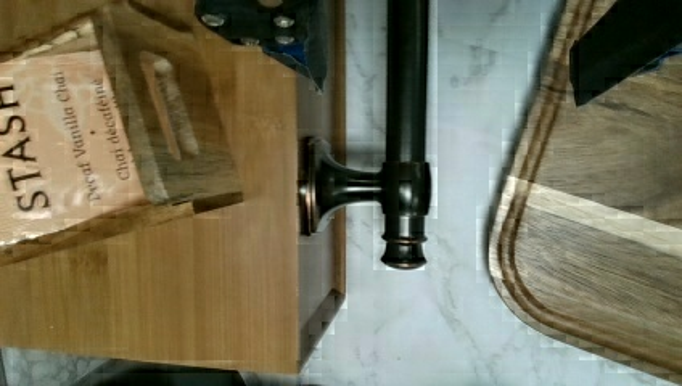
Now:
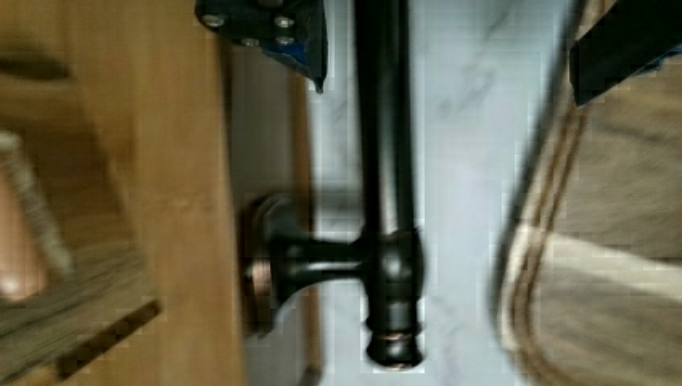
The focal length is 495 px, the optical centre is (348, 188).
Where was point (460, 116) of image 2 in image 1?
[465, 90]
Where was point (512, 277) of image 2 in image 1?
[501, 219]
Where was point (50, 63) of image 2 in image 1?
[182, 22]
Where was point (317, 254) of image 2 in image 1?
[350, 181]
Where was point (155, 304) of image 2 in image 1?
[241, 194]
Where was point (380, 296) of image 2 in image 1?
[394, 211]
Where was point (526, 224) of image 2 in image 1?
[514, 176]
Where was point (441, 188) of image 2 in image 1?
[447, 149]
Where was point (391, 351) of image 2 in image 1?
[403, 252]
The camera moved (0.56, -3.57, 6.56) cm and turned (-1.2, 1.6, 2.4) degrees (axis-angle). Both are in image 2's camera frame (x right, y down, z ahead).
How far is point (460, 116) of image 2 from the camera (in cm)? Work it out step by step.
In image 1: (465, 90)
Lens distortion: small
Corrected for the turn = (465, 90) rotated by (1.2, -1.6, -2.4) degrees = (447, 75)
Parallax in y = 75 - 116 = -41 px
Pixels from centre = 75 - 188 = -113 px
Depth = (focal length · move down - pixels from centre · move ahead) / parallax = (495 · (-3.57) - (-113) · 6.56) / (-41) = (-1767.15 - (-741.28)) / (-41) = -1025.87 / (-41) = 25.0 cm
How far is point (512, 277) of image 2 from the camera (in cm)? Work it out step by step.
In image 1: (501, 219)
Lens distortion: small
Corrected for the turn = (501, 219) rotated by (1.2, -1.6, -2.4) degrees = (487, 202)
Parallax in y = 202 - 277 = -75 px
Pixels from centre = 202 - 188 = 14 px
Depth = (focal length · move down - pixels from centre · move ahead) / parallax = (495 · (-3.57) - 14 · 6.56) / (-75) = (-1767.15 - 91.84) / (-75) = -1858.99 / (-75) = 24.8 cm
